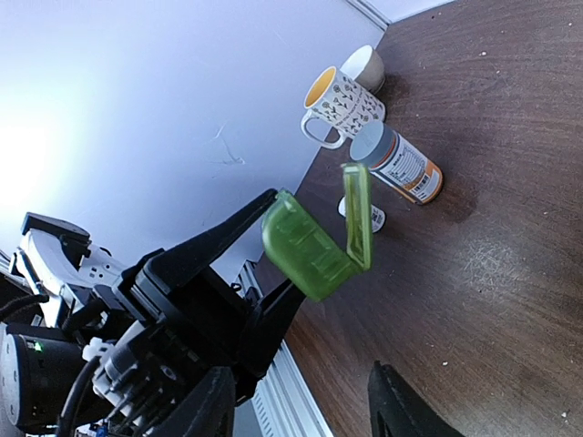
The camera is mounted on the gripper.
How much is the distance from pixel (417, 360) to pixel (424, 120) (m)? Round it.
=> 0.32 m
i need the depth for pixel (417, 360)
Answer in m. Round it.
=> 0.26 m
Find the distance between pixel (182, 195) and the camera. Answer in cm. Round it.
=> 67 cm
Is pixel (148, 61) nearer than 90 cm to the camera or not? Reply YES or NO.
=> YES
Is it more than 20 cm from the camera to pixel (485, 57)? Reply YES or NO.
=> YES
